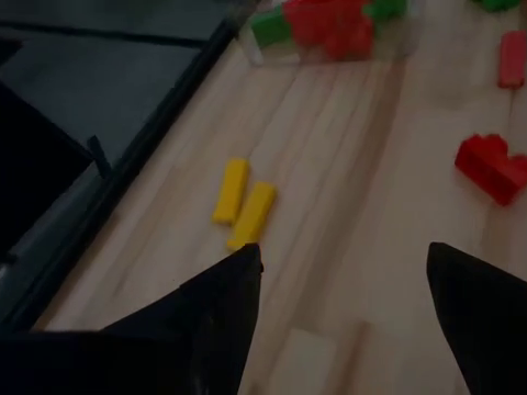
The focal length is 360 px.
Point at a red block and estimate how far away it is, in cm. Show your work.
Pixel: (502, 173)
Edges: (466, 139), (523, 188)
Apparent size = √((523 - 466)² + (188 - 139)²) = 75 px
Physical size ≈ 6.4 cm
Distance = focal length · physical size / apparent size = 360 · 6.4 / 75 = 30.7 cm
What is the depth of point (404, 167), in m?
0.360
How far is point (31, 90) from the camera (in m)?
2.154
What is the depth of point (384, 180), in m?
0.356
